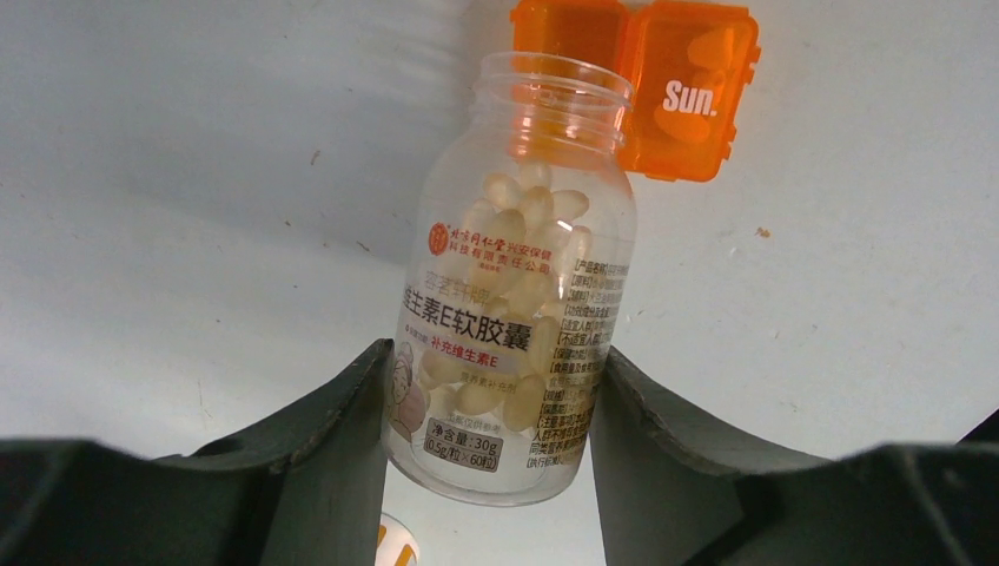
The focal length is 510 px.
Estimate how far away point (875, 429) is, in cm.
17.4
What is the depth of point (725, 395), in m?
0.18
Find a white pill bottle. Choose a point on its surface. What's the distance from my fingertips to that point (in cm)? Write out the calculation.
Where the fingertips would meet: pixel (497, 348), depth ≈ 14.9 cm
White pill bottle: pixel (526, 221), depth ≈ 9.8 cm
Ahead = object depth - fingertip depth = 9.8 - 14.9 = -5.1 cm
Right of the fingertips ≈ 0.6 cm
Down from the fingertips ≈ -3.1 cm
Total distance = √(ahead² + right² + down²) = √((-5.1)² + 0.6² + (-3.1)²) = 6.0 cm
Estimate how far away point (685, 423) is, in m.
0.08
